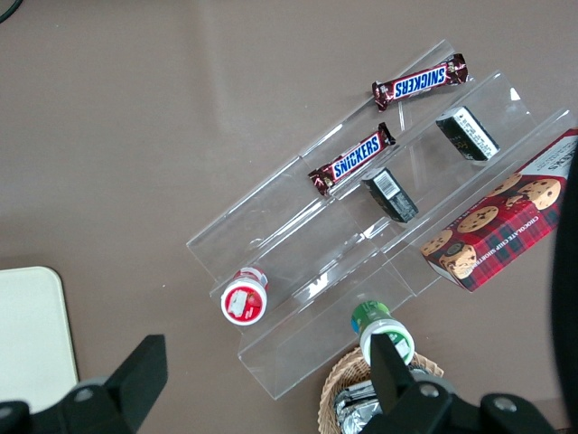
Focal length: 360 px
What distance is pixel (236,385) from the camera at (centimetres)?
Depth: 61.7 cm.
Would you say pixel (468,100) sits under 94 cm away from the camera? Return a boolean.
True
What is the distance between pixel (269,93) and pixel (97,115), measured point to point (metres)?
I'd say 0.273 m.
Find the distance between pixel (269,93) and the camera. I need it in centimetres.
Maybe 57.3 cm.
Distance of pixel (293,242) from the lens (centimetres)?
It's roughly 59.5 cm from the lens.
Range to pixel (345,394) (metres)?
The camera is 0.579 m from pixel (345,394).
